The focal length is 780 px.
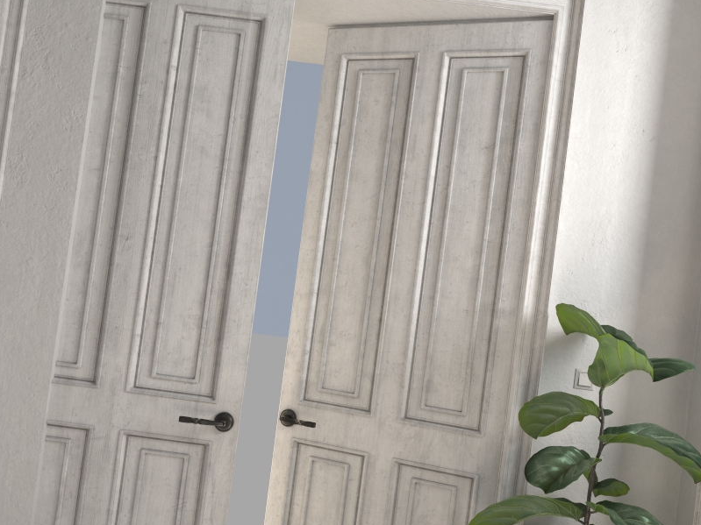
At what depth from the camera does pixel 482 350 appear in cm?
323

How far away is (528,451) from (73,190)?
213 centimetres

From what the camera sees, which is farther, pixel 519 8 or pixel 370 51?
pixel 370 51

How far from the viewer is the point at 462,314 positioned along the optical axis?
328 centimetres

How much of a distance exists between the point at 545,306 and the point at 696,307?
2.03 feet

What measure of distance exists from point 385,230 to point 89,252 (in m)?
1.27

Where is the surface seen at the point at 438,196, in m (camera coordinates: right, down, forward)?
(0.38, -0.28, 3.39)

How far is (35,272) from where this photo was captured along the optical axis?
3177 millimetres

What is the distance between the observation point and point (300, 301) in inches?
141

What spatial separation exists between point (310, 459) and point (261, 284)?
41.5 metres

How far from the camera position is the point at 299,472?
349cm

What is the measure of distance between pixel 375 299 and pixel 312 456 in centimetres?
77

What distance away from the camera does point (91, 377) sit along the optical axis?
318 centimetres

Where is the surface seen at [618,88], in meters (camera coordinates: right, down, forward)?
(1.10, -0.71, 3.23)

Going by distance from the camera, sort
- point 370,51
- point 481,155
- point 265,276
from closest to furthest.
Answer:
1. point 481,155
2. point 370,51
3. point 265,276

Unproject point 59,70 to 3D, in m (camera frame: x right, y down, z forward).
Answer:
(-1.20, -0.79, 3.24)

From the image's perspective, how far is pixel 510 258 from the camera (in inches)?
126

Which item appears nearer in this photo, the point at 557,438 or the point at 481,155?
the point at 557,438

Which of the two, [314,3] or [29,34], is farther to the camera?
[314,3]

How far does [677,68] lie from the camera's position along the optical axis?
3234 mm

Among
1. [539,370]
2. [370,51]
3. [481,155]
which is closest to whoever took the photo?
[539,370]

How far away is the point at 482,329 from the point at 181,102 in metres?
1.57

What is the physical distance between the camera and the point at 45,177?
321 centimetres
